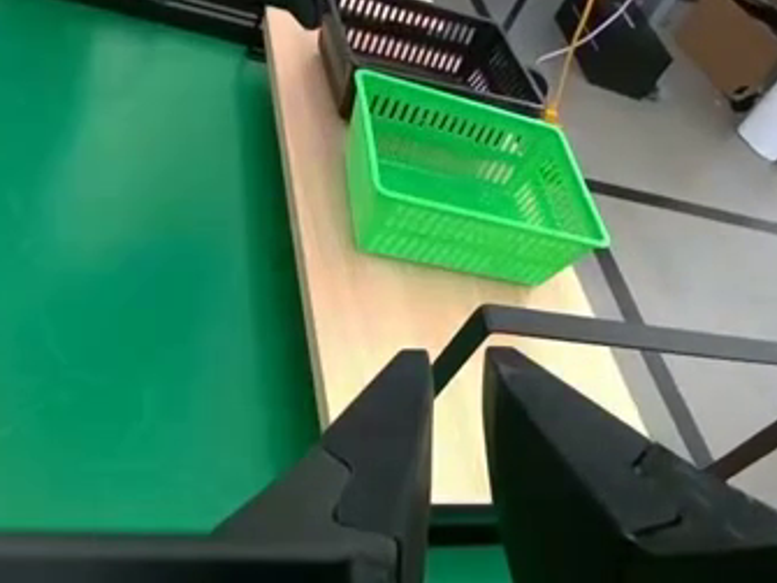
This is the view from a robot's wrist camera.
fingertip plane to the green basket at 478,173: 0.411 meters.
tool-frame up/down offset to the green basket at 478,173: Down 0.077 meters.
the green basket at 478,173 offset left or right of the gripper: Right 0.055 meters.
